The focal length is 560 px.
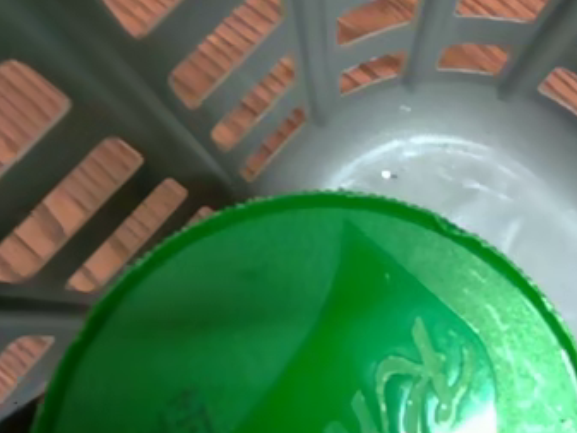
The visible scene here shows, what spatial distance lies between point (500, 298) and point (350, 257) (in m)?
0.019

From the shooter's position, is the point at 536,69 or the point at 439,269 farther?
the point at 536,69

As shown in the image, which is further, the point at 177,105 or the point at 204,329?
the point at 177,105

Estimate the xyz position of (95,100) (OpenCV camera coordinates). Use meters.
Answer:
(-0.024, -0.015, 0.074)

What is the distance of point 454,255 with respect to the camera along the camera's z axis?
6.7cm

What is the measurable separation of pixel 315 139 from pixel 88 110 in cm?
7.4

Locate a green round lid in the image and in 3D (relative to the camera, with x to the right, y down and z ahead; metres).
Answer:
(331, 363), at (0.005, 0.017, 0.065)

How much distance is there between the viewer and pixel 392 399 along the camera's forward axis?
0.064 meters

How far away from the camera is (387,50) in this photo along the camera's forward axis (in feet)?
0.392

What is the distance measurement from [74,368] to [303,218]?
1.24 inches

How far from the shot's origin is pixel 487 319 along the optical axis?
6.6 centimetres

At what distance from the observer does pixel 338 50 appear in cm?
11.2

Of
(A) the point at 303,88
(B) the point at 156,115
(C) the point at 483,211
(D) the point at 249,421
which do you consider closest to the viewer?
(D) the point at 249,421

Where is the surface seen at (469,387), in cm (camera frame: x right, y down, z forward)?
(2.1, 2.0, 6.4)

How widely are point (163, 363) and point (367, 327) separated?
24mm

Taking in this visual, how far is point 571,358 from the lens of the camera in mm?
65

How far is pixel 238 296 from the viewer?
67 millimetres

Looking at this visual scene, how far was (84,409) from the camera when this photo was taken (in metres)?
0.066
